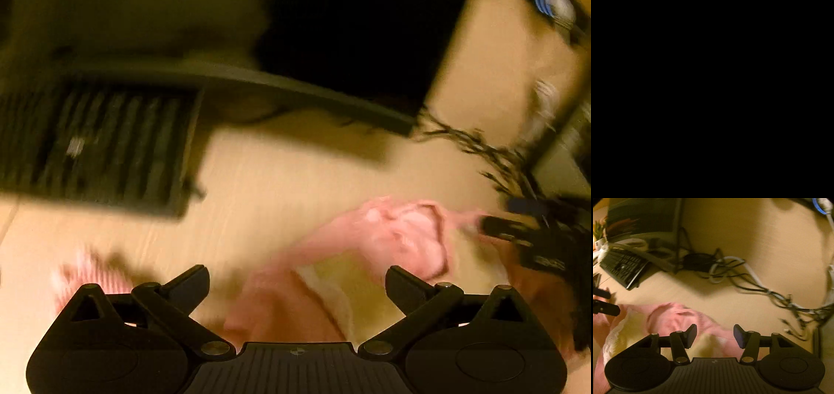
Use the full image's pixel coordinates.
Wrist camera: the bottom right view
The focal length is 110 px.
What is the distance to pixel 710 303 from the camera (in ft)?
0.81

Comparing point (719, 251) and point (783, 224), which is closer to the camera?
point (783, 224)

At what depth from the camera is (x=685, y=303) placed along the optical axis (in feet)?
0.78

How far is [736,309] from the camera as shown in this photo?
0.24 m

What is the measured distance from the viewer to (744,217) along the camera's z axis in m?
0.24

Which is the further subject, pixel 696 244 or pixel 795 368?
pixel 696 244

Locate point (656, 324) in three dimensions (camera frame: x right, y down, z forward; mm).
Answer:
(-111, 42, 186)

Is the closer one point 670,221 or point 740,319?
point 670,221

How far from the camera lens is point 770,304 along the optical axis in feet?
0.86

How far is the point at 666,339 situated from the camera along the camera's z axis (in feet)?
0.28

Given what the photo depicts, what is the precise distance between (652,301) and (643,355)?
8.11 inches

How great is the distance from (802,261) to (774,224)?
0.406 ft

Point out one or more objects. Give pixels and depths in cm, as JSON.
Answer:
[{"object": "black keyboard", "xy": [623, 268], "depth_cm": 26.0}, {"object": "pale wooden desk", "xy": [728, 295], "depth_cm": 26.8}]

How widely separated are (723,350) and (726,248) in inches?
11.35

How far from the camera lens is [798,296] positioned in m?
0.27

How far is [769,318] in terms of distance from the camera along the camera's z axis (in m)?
0.23

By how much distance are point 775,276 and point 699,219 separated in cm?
30.1

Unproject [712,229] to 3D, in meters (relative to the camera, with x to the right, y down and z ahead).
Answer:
(-0.008, -0.230, 0.300)
